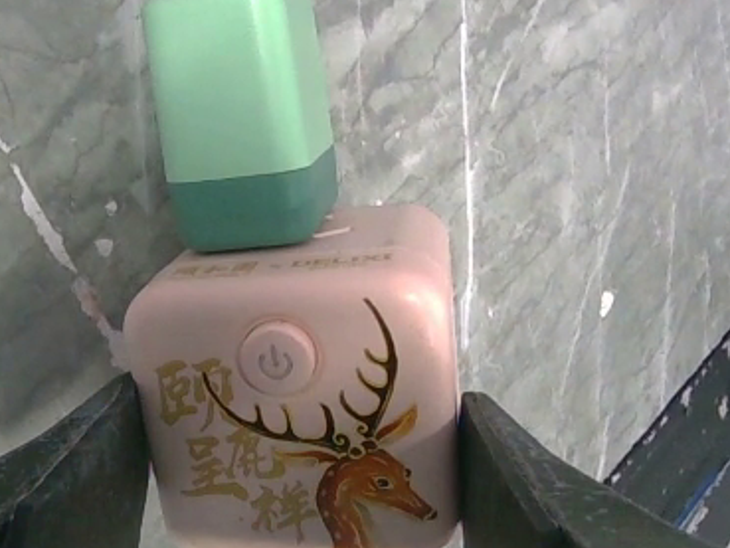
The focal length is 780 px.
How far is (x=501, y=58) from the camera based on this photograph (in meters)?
0.246

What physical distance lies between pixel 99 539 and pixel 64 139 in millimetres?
88

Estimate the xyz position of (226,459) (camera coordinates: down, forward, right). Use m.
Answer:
(0.032, 0.132, -0.024)

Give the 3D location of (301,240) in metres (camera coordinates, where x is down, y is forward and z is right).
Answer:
(-0.006, 0.145, -0.012)

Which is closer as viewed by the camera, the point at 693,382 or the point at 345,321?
the point at 345,321

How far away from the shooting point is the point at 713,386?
0.375 metres

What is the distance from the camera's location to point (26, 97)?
0.156 m

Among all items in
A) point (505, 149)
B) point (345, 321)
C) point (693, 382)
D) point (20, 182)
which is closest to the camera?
point (345, 321)

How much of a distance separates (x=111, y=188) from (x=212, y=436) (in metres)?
0.067

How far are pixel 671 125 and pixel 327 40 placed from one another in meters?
0.177

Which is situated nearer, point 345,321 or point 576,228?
point 345,321

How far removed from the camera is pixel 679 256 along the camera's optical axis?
1.104ft

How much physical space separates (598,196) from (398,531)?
19.1cm

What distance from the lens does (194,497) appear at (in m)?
0.136

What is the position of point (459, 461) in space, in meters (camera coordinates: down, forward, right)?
(0.033, 0.133, 0.016)

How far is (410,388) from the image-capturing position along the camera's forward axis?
0.416 ft

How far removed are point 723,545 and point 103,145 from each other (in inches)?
14.85

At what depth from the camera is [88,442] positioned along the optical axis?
0.350 feet

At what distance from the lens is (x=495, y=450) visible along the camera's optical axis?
0.369ft

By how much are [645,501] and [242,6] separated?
300mm

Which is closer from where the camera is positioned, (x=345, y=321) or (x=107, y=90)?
(x=345, y=321)

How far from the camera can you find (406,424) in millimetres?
128

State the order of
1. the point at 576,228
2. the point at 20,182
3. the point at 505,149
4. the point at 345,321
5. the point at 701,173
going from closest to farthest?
the point at 345,321
the point at 20,182
the point at 505,149
the point at 576,228
the point at 701,173
